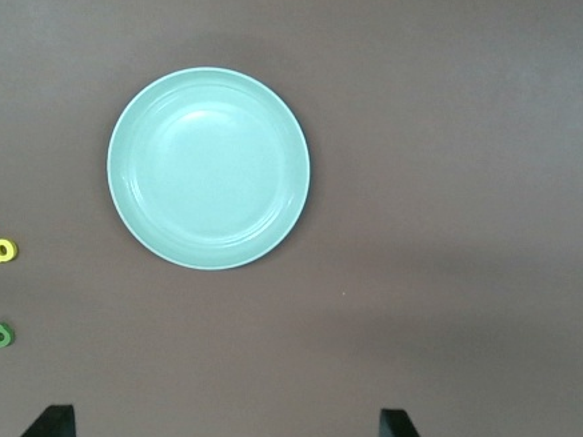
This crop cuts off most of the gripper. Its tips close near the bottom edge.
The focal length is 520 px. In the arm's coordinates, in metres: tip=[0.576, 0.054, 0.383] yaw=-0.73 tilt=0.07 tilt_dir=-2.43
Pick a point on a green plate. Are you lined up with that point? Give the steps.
Green plate: pixel (207, 168)
Spot straight below the gripper: (255, 224)
Gap right in the picture ≈ -0.048 m
Gap up in the picture ≈ 0.058 m
Picture right, in the arm's axes = (cos(yaw), sin(yaw)) = (cos(-0.73), sin(-0.73)) = (0.745, -0.667)
Picture up, in the arm's axes = (-sin(yaw), cos(yaw)) = (0.667, 0.745)
Move = gap right × picture right + gap up × picture up = -0.048 × (0.745, -0.667) + 0.058 × (0.667, 0.745) = (0.003, 0.075) m
Goal = tip + move = (0.576, 0.054) + (0.003, 0.075) = (0.579, 0.129) m
Length of the move = √(0.003² + 0.075²) = 0.075 m
Lined up (within 0.02 m)? 0.075 ≥ 0.02, so no
